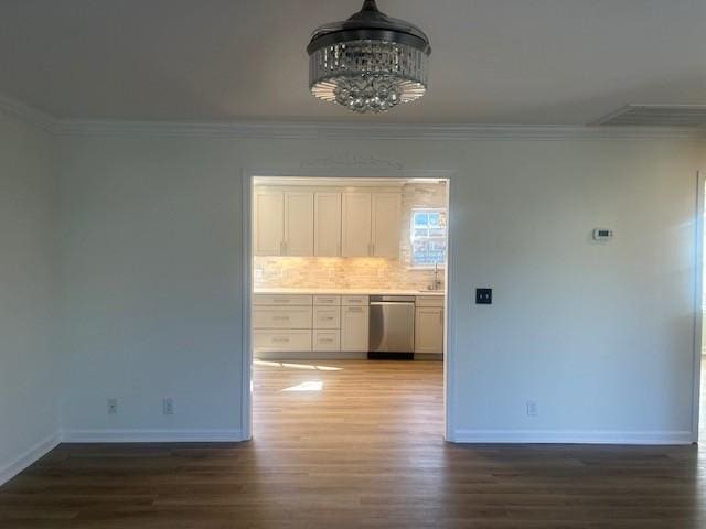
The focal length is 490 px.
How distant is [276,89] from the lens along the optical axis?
9.25ft

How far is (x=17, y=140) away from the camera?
123 inches

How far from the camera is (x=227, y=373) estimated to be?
3662mm

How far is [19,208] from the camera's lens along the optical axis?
10.3 feet

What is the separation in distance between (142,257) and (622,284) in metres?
3.58

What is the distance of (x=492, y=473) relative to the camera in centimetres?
323

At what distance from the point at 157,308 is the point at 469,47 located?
2.76 metres

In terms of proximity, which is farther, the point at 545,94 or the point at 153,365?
the point at 153,365

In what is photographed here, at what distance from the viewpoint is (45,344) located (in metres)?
3.44

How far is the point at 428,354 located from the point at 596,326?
10.0 feet

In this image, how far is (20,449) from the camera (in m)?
3.19

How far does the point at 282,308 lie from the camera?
6461mm

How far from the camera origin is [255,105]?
312 cm

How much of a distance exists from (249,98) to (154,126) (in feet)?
3.22

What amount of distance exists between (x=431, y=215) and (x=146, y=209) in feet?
14.2

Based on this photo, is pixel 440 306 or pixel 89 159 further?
pixel 440 306

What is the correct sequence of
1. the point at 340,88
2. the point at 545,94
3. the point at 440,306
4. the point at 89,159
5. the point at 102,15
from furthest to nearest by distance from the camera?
the point at 440,306 > the point at 89,159 > the point at 545,94 > the point at 102,15 > the point at 340,88

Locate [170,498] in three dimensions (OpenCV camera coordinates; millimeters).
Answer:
(-1078, 1385, 2875)

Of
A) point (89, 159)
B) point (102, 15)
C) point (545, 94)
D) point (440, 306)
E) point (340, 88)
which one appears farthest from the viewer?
point (440, 306)

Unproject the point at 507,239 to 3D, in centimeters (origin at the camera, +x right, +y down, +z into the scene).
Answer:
(116, -19, 365)

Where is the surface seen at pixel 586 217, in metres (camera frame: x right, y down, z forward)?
(1.74, -0.35, 3.63)

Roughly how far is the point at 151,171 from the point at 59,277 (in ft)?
3.36

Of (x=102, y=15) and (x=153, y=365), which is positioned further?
(x=153, y=365)
